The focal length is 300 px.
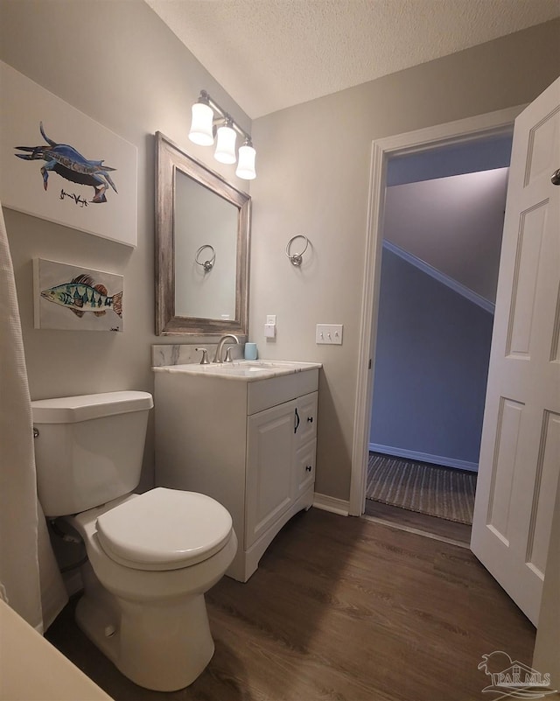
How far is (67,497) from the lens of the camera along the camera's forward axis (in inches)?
39.2

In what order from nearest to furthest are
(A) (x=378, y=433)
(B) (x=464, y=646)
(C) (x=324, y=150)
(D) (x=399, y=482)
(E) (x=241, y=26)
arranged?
1. (B) (x=464, y=646)
2. (E) (x=241, y=26)
3. (C) (x=324, y=150)
4. (D) (x=399, y=482)
5. (A) (x=378, y=433)

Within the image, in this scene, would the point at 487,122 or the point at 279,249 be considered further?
the point at 279,249

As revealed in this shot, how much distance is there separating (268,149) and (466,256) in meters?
1.78

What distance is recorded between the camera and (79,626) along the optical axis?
3.33ft

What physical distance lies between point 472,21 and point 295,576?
8.23 feet

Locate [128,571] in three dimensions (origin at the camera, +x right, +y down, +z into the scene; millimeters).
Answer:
(-407, 593, 805)

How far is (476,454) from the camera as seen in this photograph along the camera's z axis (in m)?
2.38

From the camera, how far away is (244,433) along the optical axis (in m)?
1.21

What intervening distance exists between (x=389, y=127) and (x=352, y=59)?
36 centimetres

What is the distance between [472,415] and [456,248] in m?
1.38

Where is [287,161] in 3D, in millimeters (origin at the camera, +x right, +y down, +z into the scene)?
(46, -1164, 1850)

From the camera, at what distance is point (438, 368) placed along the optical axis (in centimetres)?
252

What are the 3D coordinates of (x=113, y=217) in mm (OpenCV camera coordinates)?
(-672, -536, 1211)

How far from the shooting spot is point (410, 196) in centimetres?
267

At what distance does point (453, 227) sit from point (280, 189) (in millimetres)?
1604

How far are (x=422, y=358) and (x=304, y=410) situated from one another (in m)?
1.45

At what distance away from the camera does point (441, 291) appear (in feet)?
8.14

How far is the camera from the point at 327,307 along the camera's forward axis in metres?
1.78

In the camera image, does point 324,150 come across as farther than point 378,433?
No

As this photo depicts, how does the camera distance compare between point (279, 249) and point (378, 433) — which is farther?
point (378, 433)

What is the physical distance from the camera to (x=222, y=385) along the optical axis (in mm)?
1231

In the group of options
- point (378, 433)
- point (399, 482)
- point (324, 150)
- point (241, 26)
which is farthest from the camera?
point (378, 433)
